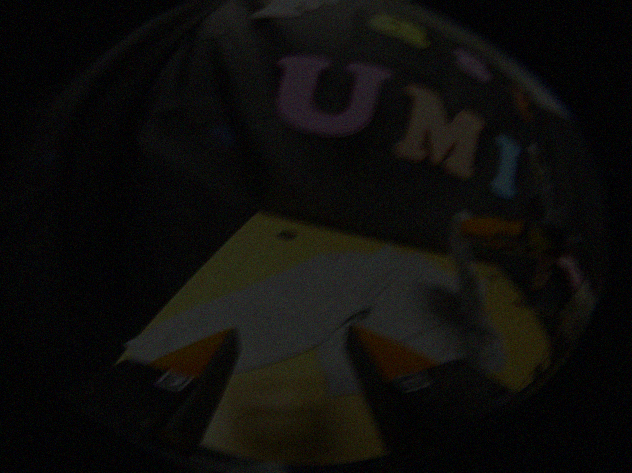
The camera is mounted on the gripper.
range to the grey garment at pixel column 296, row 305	34.3 cm
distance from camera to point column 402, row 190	59.2 cm
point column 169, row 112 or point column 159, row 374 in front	Point column 159, row 374
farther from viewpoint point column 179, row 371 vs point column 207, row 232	Point column 207, row 232
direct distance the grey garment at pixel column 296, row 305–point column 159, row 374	29.9 cm
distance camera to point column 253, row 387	18.4 cm
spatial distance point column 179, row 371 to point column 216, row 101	68.3 cm
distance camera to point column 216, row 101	43.9 cm
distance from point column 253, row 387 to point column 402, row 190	64.3 cm
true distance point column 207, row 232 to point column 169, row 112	45.6 cm
